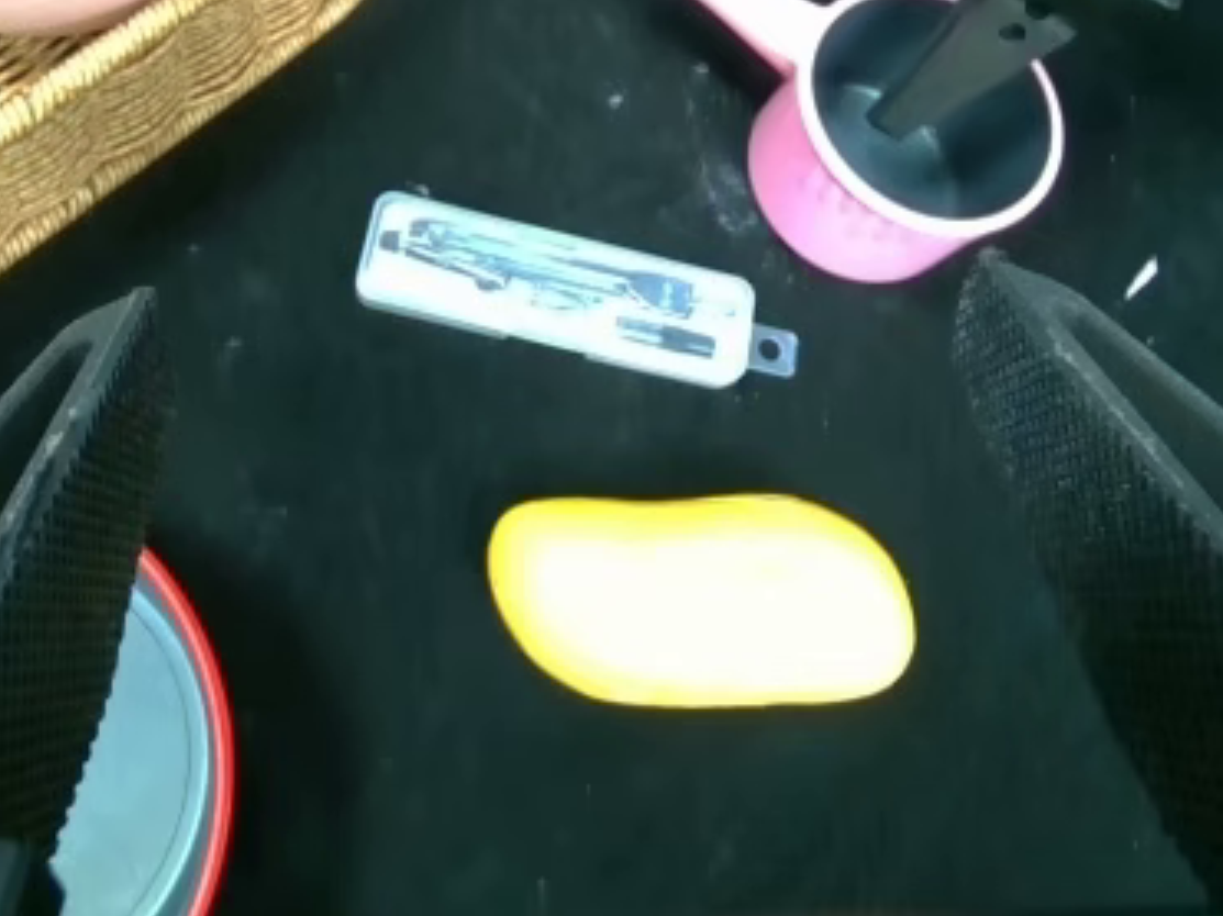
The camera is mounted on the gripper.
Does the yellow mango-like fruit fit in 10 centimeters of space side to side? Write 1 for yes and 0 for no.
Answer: 1
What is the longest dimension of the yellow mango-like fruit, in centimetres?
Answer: 11.3 centimeters
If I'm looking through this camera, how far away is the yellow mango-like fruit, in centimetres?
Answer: 28.0 centimeters
